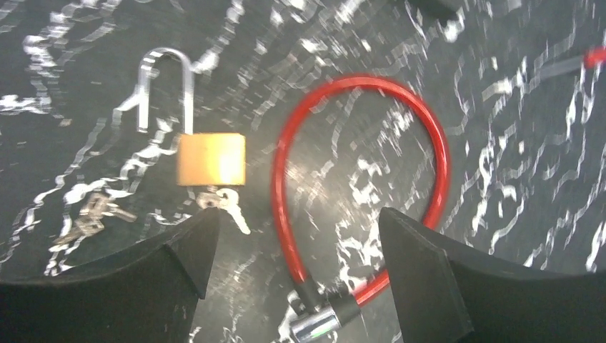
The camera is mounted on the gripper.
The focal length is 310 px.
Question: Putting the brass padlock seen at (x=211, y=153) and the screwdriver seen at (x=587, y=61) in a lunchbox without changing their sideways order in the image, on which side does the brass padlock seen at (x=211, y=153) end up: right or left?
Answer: Left

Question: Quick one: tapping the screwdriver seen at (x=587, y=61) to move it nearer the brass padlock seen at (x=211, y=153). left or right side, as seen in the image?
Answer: Right

